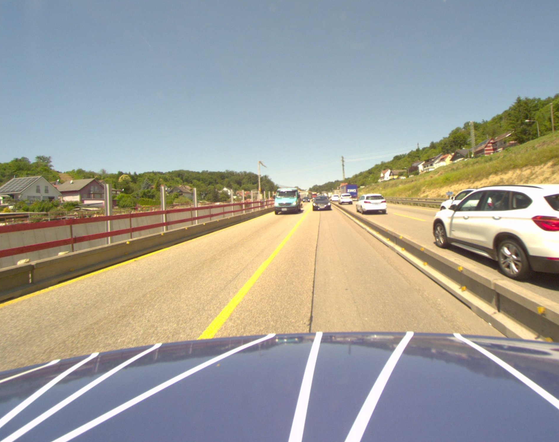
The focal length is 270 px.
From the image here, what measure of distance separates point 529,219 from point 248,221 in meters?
16.0

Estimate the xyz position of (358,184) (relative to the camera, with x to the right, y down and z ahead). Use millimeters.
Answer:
(18176, -8230, 57808)

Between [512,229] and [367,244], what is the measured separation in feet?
15.2

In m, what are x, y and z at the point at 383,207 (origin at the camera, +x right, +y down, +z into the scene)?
(6.91, -0.88, 16.70)

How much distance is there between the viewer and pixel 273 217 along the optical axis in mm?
21388

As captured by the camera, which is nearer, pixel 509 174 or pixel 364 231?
pixel 364 231

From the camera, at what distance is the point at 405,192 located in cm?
4486

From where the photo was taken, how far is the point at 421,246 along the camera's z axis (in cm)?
756

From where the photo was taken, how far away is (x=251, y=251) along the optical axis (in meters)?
8.66

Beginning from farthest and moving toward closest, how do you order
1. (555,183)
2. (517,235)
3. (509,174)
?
(509,174), (555,183), (517,235)

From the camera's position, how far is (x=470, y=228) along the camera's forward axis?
5114 mm

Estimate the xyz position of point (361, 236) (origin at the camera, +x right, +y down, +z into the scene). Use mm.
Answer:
(3224, 603, 10017)

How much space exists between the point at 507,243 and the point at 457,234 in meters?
1.70

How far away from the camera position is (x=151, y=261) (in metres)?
8.19

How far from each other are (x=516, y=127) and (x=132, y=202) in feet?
349

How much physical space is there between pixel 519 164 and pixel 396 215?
46.2 ft

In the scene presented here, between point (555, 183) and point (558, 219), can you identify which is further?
point (555, 183)

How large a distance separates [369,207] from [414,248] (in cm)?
1216

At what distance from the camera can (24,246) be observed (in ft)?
113

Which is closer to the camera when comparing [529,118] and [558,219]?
[558,219]

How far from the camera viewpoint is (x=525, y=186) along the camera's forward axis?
1754cm

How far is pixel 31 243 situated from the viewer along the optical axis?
116 ft

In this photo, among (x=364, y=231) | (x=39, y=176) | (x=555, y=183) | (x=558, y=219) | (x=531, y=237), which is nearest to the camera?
(x=558, y=219)
